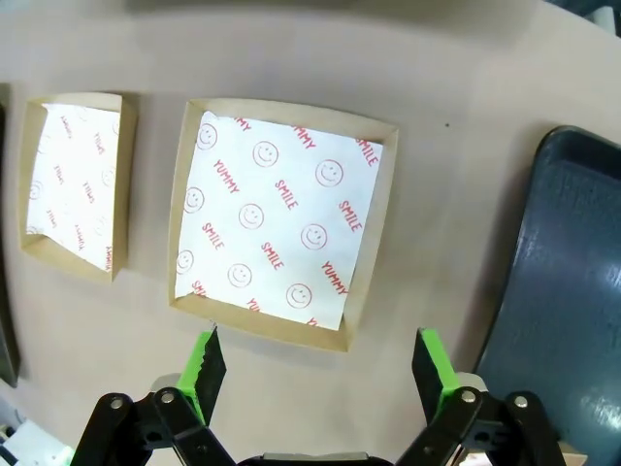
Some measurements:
Checking: how far is point [412, 33] from my camera right now, in metres? Number only.
0.197
Distance from camera: which is greater, point [388, 67] or point [300, 382]?
point [300, 382]
Estimate the distance between the camera and point [478, 260]. In metres, please. Number only.
0.221
